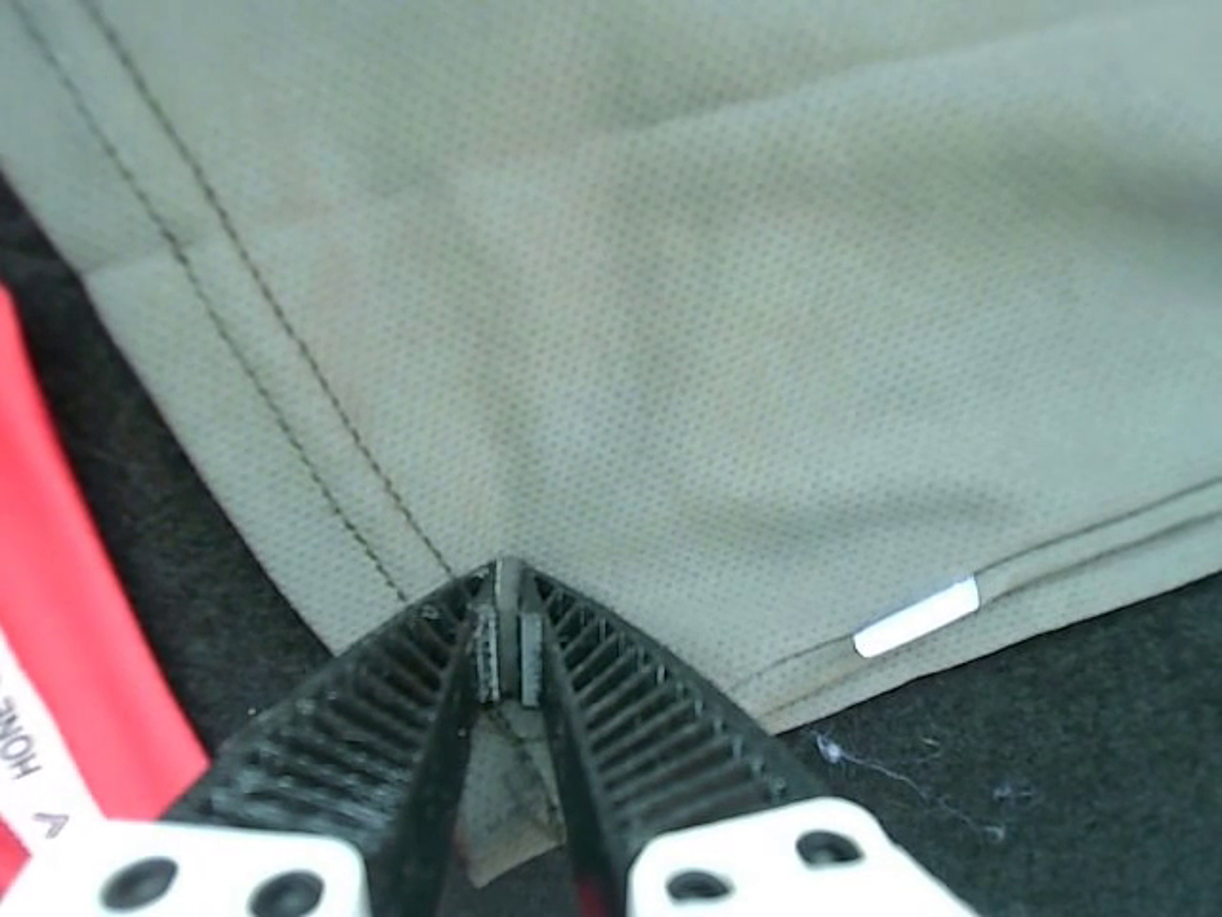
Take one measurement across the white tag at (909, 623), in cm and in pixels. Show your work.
Physical span ≈ 2.4 cm
Opposite edges: (855, 649), (978, 591)
Span in pixels = √((978 − 855)² + (649 − 591)²) = 136 px
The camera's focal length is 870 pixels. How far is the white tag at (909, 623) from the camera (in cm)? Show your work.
Depth = focal length × physical span / span in pixels = 870 × 2.4 / 136 = 15.4 cm
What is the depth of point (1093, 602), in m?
0.159
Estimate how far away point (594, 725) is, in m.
0.108
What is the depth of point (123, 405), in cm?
14.3
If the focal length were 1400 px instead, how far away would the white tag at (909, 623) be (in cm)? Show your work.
Depth = focal length × physical span / span in pixels = 1400 × 2.4 / 136 = 24.7 cm
